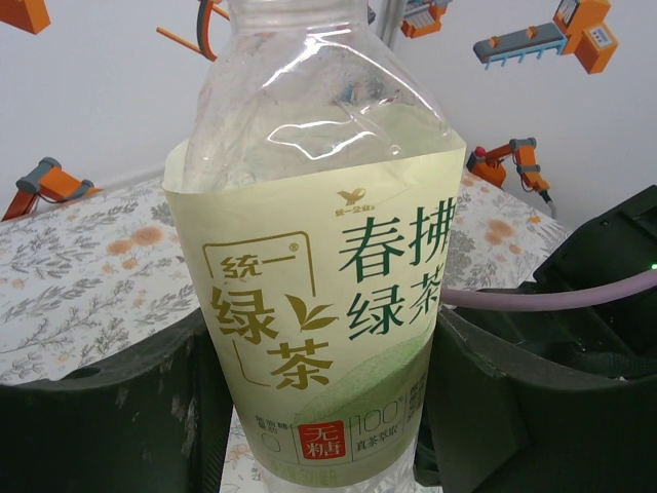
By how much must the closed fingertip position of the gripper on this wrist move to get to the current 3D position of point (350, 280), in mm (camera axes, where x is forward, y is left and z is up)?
(-69, -4, 12)

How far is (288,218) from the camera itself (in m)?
0.072

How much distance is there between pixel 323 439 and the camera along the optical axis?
0.335 ft

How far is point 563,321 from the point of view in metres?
0.217

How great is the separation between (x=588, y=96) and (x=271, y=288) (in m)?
0.841

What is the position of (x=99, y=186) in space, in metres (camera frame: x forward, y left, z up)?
(0.670, 0.379, 0.102)

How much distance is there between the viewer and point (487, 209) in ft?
2.491

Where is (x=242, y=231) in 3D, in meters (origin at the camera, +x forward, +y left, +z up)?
(0.072, 0.015, 0.003)

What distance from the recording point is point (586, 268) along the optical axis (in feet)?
0.757

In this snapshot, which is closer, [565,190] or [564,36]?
[564,36]

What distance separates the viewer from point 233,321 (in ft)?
0.278

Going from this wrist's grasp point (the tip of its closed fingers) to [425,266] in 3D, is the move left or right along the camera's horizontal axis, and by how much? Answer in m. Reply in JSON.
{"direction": "right", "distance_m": 0.020}

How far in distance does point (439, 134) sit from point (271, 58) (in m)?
0.039

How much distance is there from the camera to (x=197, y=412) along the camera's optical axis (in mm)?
98

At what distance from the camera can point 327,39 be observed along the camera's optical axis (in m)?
0.084

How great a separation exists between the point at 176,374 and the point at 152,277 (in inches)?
19.02

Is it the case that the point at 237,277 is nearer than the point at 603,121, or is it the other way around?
the point at 237,277

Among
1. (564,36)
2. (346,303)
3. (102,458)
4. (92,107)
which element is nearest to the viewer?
(102,458)

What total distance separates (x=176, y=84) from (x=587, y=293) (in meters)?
0.674

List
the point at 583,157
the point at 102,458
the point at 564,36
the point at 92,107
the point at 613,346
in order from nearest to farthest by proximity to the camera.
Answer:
the point at 102,458
the point at 613,346
the point at 92,107
the point at 564,36
the point at 583,157

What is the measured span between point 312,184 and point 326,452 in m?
0.074

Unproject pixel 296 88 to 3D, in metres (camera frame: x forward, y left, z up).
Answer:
(0.083, 0.006, 0.033)

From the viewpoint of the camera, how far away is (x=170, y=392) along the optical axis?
83mm

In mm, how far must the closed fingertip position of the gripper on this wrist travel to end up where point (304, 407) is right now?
57

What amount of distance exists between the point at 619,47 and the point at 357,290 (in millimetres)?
817

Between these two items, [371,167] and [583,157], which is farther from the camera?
[583,157]

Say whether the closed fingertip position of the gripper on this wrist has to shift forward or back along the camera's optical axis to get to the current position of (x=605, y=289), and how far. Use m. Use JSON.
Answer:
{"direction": "forward", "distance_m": 0.037}
